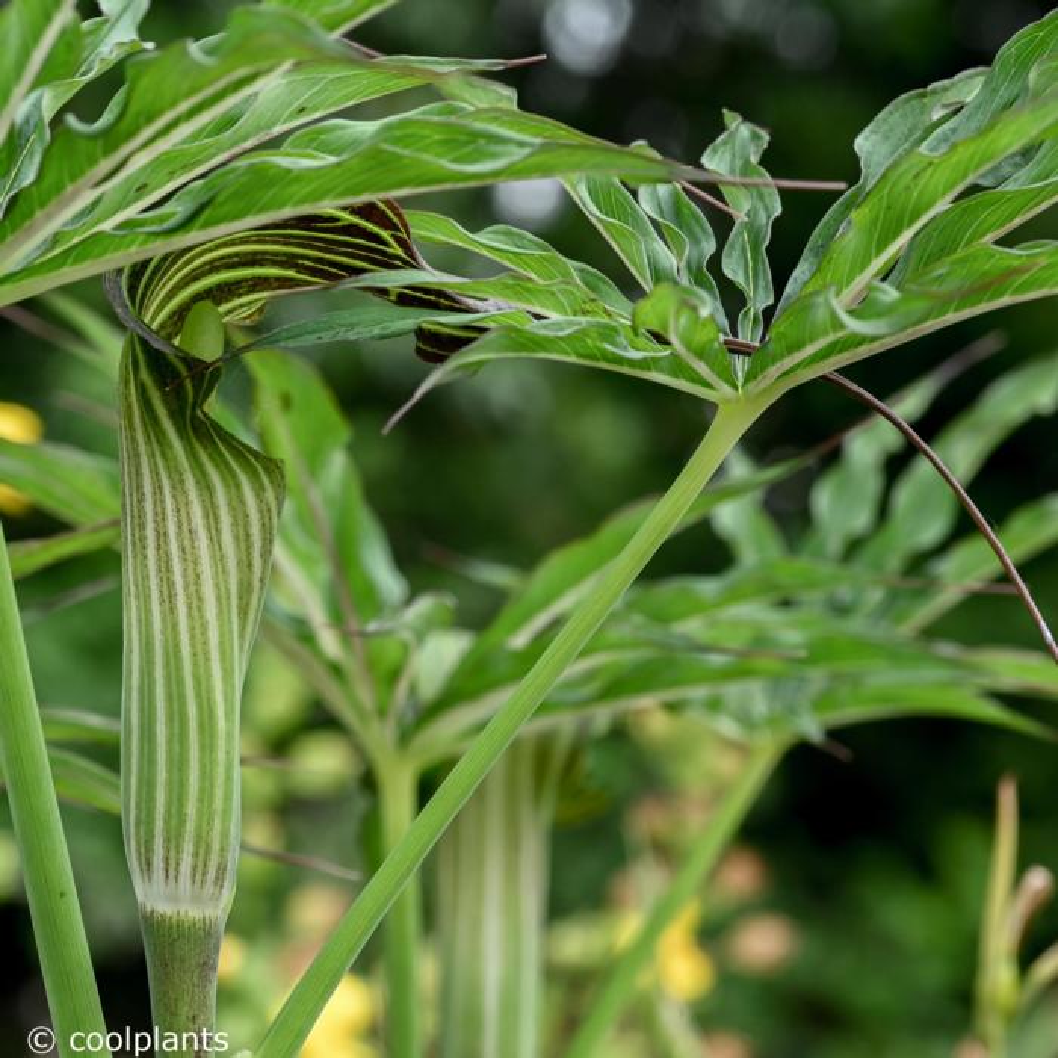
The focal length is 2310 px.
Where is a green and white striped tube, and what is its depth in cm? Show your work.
Location: (204, 566)
Opposite edges: (156, 1019), (241, 233)
Size in pixels = sqrt((241 - 156)**2 + (1019 - 233)**2) = 791 px
Actual size ~ 13.9 cm
Distance from the camera = focal length * actual size / size in pixels = 2310 * 13.9 / 791 = 40.6 cm
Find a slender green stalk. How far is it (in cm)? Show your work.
Location: (996, 930)
Opposite edges: (990, 1057), (1008, 776)
Size in pixels = sqrt((1008 - 990)**2 + (1057 - 776)**2) = 282 px
Actual size ~ 7.6 cm
Distance from the camera = focal length * actual size / size in pixels = 2310 * 7.6 / 282 = 62.3 cm
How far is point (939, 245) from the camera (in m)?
0.41
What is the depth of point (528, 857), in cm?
61.7
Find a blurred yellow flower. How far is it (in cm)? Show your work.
Location: (685, 959)
Opposite edges: (682, 910), (688, 1001)
Size in pixels = sqrt((688 - 682)**2 + (1001 - 910)**2) = 91 px
Actual size ~ 3.6 cm
Distance from the camera = focal length * actual size / size in pixels = 2310 * 3.6 / 91 = 91.4 cm
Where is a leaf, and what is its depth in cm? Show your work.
Location: (257, 127)
Opposite edges: (44, 254), (498, 64)
Size in pixels = sqrt((498 - 44)**2 + (254 - 64)**2) = 492 px
Actual size ~ 8.4 cm
Distance from the camera = focal length * actual size / size in pixels = 2310 * 8.4 / 492 = 39.4 cm
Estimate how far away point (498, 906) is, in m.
0.61
